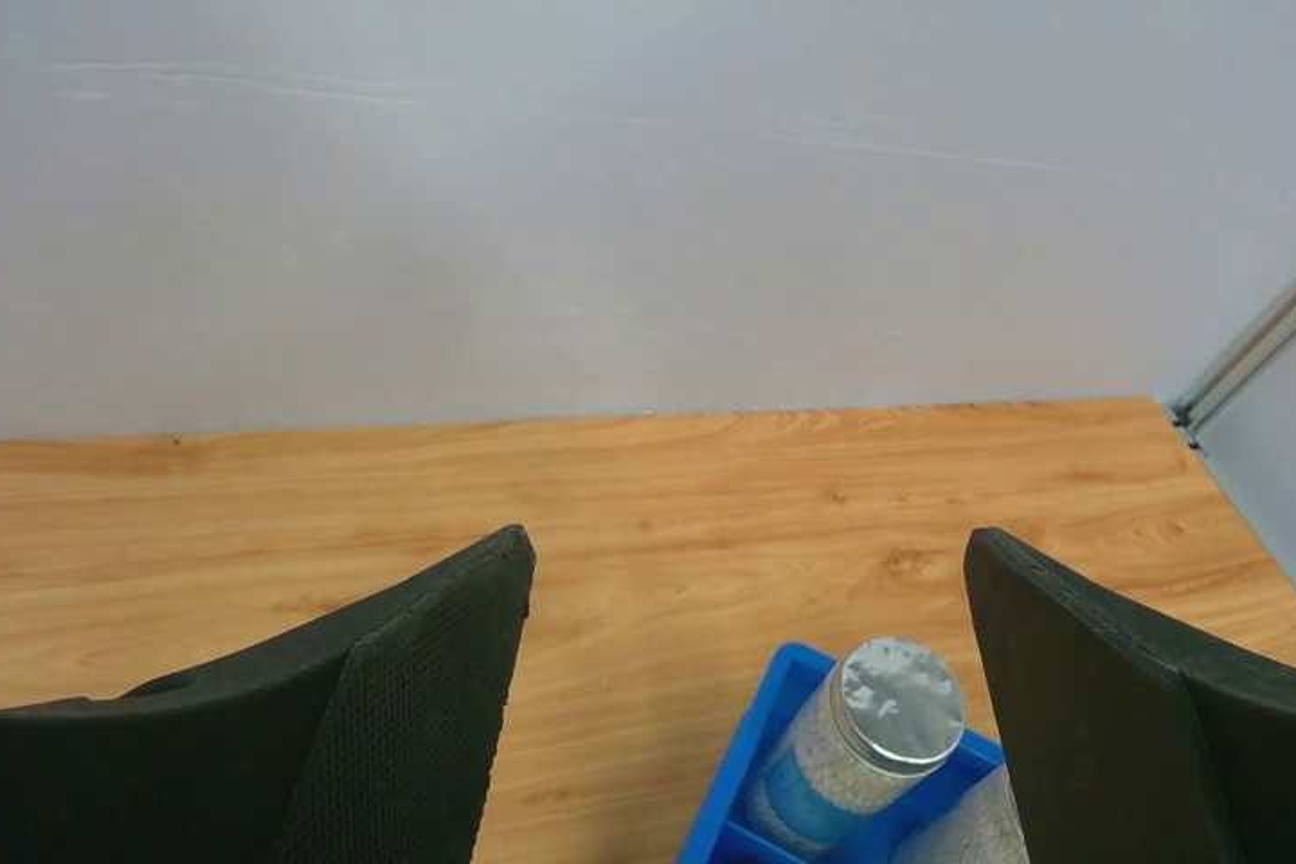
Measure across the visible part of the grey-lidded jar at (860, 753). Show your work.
Actual size: about 5.3 cm
Edge pixels: (803, 709), (905, 789)
Size in the image = sqrt((905 - 803)^2 + (789 - 709)^2) = 130 px
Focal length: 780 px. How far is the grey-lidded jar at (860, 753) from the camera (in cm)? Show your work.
Depth = focal length * actual size / size in the image = 780 * 5.3 / 130 = 31.8 cm
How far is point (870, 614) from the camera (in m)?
0.533
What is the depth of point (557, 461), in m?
0.545
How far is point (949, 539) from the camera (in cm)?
59.5
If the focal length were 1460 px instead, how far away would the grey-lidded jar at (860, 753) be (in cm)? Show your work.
Depth = focal length * actual size / size in the image = 1460 * 5.3 / 130 = 59.5 cm
